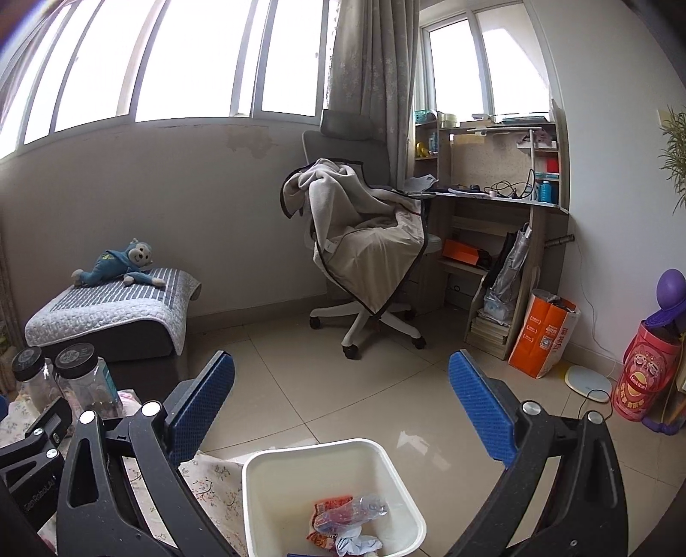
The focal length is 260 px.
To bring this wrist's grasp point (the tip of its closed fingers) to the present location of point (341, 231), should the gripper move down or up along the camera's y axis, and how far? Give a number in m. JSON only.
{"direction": "up", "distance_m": 0.212}

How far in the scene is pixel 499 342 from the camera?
40.24 inches

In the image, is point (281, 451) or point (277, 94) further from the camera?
point (277, 94)

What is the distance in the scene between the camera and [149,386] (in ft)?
1.826

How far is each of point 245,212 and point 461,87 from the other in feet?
5.416

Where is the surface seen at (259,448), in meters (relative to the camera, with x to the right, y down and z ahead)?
(-0.232, 0.465, 0.598)

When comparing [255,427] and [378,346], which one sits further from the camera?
[378,346]

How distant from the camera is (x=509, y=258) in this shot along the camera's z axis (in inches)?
35.90

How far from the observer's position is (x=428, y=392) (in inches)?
33.53

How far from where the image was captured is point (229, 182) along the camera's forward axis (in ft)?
3.630

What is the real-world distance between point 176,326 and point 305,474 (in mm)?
515

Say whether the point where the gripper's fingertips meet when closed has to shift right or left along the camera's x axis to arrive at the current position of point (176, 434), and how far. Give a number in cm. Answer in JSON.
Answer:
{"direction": "left", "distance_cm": 5.2}

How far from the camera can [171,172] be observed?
93.4 cm

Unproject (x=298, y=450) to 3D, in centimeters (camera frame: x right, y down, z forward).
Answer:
(-7.0, 26.6, 34.7)

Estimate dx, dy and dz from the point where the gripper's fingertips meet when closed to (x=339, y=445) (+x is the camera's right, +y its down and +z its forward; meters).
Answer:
(-0.007, 0.229, 0.236)

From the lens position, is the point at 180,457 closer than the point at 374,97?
Yes

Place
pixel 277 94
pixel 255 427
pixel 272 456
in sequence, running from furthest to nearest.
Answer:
pixel 277 94, pixel 255 427, pixel 272 456

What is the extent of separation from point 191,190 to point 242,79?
656 mm

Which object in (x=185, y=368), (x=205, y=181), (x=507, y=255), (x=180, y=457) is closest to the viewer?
(x=180, y=457)

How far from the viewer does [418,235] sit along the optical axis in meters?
0.986

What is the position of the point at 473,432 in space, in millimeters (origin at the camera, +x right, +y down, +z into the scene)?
(399, 469, 642)

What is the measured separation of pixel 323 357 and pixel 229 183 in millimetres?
903

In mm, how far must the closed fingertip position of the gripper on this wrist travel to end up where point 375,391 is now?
827

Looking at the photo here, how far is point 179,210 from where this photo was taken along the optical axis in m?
1.006

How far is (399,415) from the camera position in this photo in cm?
75.0

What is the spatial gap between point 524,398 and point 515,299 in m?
0.419

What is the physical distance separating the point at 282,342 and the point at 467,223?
3.877ft
